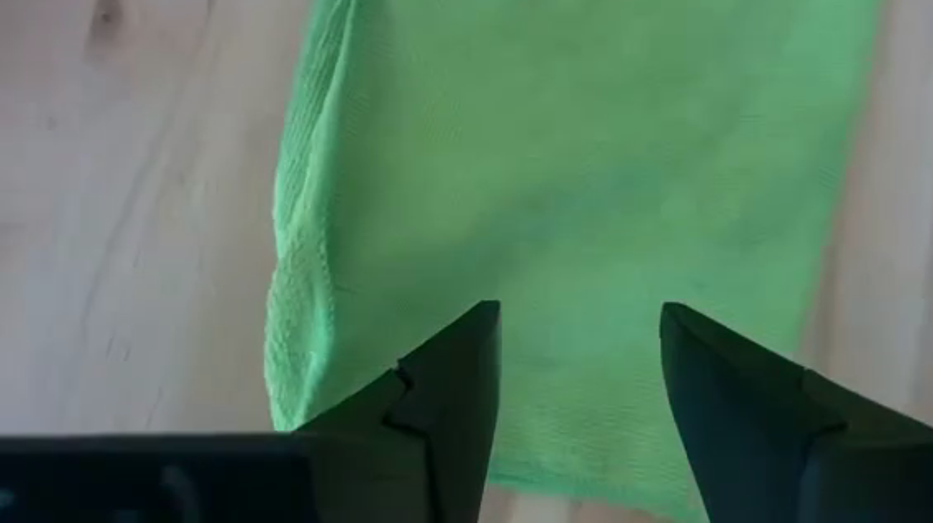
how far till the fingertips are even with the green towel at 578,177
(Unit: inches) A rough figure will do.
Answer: Something like 3 inches.
